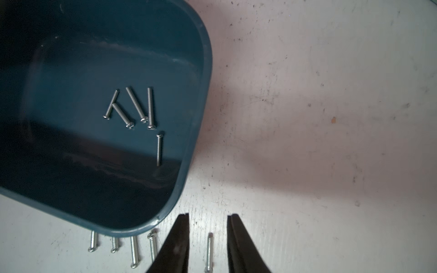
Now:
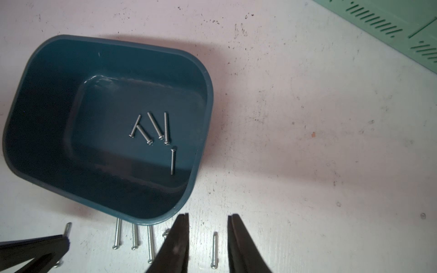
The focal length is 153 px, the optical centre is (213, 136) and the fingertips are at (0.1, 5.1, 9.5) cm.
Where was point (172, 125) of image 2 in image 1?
[158, 104]
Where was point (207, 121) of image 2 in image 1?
[203, 98]
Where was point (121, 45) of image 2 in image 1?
out of view
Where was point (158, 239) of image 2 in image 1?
[143, 240]
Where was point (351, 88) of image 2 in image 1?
[385, 61]
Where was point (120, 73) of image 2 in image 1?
[89, 34]
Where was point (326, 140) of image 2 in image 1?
[349, 127]
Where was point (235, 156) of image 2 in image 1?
[237, 144]
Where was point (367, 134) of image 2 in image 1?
[399, 120]
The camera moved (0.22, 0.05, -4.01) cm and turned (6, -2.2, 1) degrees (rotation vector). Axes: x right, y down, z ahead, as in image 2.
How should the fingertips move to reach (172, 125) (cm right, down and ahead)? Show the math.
Match in image 1: (158, 104)
Lens distortion: small
Without the rotation = (158, 104) rotated by (-6, 2.2, -1) degrees = (165, 122)
Disparity in x = 165 - 172 = -7 px, too small to triangulate
Depth by eye: about 21.7 cm
Right of the camera = (x - centre x) * depth / focal length = (172 - 213) * 21.7 / 153 = -5.8 cm
Down from the camera = (y - centre y) * depth / focal length = (125 - 136) * 21.7 / 153 = -1.6 cm
From the fingertips = (right, down, depth) - fingertips = (-5.8, -1.6, 21.7) - (0.1, 5.1, 9.5) = (-5.9, -6.7, 12.2) cm
Between the fingers? no
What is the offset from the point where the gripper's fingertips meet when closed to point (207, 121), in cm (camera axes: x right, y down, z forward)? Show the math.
Match in image 1: (203, 98)
Lens distortion: small
Without the rotation = (203, 98) rotated by (-6, 2.2, -1) degrees = (209, 115)
Disparity in y = 115 - 121 = -6 px, too small to triangulate
Depth by eye: about 14.2 cm
Right of the camera = (x - centre x) * depth / focal length = (207 - 213) * 14.2 / 153 = -0.6 cm
Down from the camera = (y - centre y) * depth / focal length = (121 - 136) * 14.2 / 153 = -1.4 cm
From the fingertips = (right, down, depth) - fingertips = (-0.6, -1.4, 14.2) - (0.1, 5.1, 9.5) = (-0.7, -6.5, 4.7) cm
Between the fingers? no
